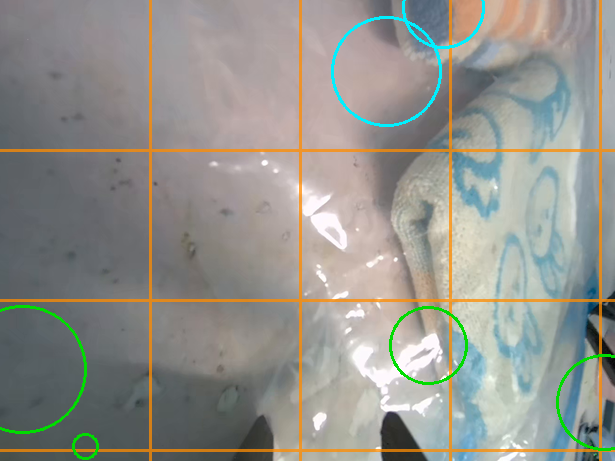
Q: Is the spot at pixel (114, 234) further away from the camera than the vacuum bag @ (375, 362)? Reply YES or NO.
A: NO
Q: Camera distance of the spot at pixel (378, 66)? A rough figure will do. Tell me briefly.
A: Somewhere near 11 cm.
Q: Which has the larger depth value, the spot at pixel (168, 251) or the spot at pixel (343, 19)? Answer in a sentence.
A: The spot at pixel (343, 19), it's more distant.
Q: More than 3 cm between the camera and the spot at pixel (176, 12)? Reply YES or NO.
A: YES
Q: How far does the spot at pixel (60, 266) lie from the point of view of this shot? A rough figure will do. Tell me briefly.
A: Approximately 7 cm.
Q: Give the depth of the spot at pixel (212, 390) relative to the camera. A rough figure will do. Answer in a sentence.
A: The depth is 9 cm.
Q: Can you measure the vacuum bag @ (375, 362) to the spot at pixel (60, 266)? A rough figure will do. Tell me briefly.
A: 11 cm or so.
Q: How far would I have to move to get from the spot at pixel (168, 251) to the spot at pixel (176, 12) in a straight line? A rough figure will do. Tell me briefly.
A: Close to 5 cm.
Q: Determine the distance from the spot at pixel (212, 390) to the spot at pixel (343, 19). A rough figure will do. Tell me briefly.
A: Approximately 11 cm.
